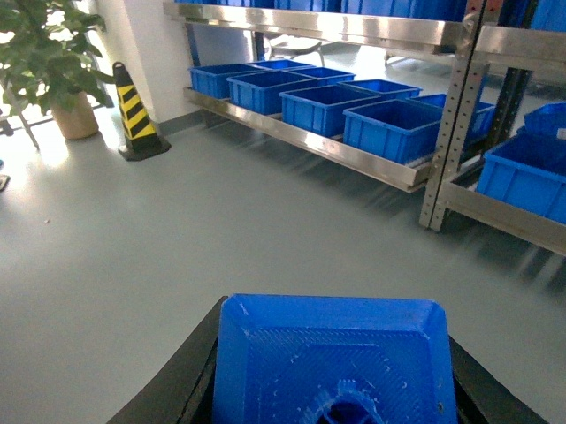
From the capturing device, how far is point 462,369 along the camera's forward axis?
0.070 m

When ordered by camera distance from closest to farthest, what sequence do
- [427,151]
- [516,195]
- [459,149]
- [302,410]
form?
[302,410], [516,195], [459,149], [427,151]

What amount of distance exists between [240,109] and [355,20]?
1.035m

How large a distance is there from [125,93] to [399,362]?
2.736m

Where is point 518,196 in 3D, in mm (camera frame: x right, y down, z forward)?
(793, -89, 1240)

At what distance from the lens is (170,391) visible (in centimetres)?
6.4

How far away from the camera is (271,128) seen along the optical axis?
6.759 feet

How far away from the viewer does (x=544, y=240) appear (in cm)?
121.3

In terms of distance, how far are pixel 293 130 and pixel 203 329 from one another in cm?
191.4

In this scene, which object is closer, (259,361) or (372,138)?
(259,361)

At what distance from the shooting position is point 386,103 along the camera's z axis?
1.904 metres

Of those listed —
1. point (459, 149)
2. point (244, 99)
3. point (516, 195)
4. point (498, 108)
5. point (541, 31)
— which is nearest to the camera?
point (541, 31)

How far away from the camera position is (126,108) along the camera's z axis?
95.59 inches

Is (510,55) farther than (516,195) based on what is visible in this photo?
No

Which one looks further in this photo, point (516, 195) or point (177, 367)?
point (516, 195)

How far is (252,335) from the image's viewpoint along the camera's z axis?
66mm

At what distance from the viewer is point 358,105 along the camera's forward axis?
1901 millimetres

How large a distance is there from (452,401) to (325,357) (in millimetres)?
24

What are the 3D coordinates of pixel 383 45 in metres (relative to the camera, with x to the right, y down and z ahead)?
(0.336, -0.650, 1.300)

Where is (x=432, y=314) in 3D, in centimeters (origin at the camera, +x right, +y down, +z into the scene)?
(2.8, 1.8, 7.0)

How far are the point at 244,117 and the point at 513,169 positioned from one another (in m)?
1.533

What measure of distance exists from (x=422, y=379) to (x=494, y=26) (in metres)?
1.305

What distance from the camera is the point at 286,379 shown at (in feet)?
0.210
